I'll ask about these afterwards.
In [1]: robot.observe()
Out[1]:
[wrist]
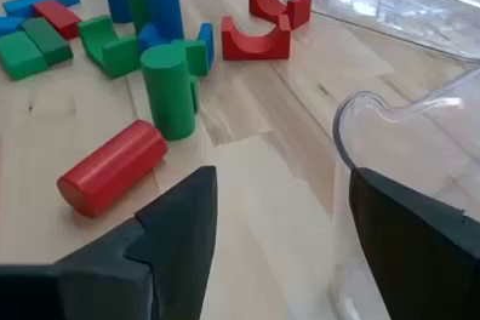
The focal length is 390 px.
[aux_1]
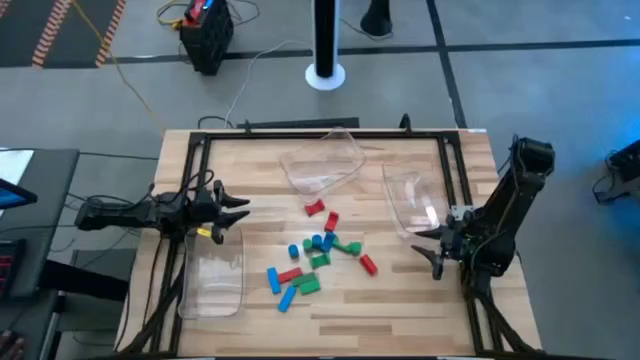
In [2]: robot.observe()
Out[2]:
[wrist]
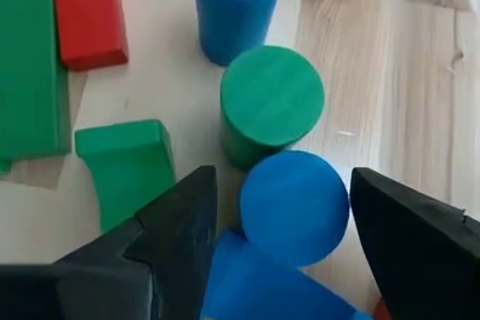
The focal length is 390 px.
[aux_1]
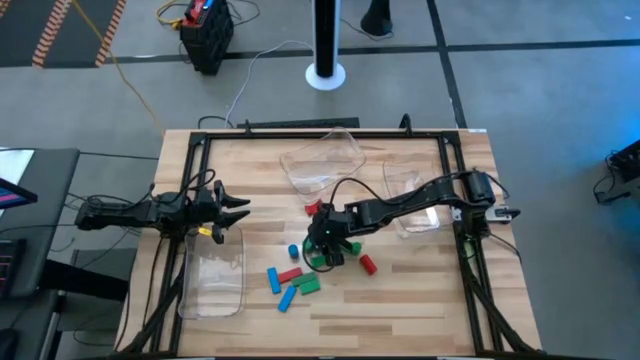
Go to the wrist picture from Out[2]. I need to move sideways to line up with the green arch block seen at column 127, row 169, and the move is 59 mm to the left.
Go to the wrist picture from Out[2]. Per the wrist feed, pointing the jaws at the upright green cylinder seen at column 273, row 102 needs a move up.
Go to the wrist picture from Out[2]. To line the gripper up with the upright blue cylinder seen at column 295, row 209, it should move 1 mm to the left and 3 mm down.
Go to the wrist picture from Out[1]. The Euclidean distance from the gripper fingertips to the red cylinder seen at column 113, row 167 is 153 mm.
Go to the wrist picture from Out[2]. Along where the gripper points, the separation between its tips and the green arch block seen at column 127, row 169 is 32 mm.
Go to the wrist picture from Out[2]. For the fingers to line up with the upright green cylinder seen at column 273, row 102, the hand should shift 6 mm to the left.
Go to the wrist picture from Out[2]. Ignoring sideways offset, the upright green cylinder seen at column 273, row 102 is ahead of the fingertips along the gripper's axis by 9 mm.
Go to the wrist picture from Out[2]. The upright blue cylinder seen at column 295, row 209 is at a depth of 103 mm.
